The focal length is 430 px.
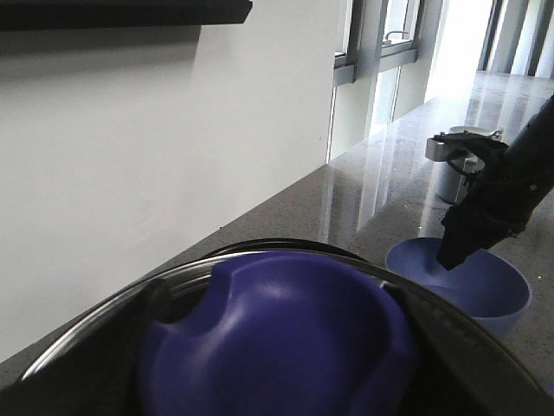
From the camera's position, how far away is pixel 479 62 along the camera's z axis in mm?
2236

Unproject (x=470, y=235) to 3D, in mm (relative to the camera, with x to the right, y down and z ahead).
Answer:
(204, 47, 455)

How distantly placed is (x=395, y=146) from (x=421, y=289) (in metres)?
0.790

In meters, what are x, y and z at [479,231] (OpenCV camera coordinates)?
(0.209, 0.043, 0.447)

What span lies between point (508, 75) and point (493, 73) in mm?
78

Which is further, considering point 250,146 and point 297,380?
point 250,146

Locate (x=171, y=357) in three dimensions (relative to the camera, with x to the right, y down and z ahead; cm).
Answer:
(-2.0, 3.2, 8.2)

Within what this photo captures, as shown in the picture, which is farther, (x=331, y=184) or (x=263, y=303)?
(x=331, y=184)

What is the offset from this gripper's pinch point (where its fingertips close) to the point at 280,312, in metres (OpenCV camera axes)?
(0.001, -0.007, -0.024)

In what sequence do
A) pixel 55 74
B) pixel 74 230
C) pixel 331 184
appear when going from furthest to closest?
pixel 331 184 > pixel 74 230 > pixel 55 74

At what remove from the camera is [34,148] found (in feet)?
1.222

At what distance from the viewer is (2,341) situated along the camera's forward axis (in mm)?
399

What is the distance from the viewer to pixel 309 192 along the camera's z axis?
0.776 meters

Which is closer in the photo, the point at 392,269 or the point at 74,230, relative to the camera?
the point at 74,230

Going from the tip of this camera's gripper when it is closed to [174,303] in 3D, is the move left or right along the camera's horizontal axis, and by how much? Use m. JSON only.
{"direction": "left", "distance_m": 0.065}

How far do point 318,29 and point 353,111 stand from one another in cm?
102.5

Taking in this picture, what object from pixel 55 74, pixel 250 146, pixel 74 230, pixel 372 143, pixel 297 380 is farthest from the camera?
pixel 372 143

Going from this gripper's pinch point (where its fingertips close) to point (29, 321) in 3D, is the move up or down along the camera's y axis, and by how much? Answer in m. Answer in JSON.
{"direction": "down", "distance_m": 0.093}

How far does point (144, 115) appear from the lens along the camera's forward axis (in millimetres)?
467

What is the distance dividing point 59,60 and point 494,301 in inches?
19.93

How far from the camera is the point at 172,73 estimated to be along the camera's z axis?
485 millimetres

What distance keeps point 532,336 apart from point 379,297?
482 millimetres

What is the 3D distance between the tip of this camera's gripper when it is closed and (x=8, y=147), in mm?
332

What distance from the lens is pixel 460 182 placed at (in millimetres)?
737

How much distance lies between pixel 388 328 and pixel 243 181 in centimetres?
58.7

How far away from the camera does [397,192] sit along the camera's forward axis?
0.796 m

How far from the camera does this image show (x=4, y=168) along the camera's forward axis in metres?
0.357
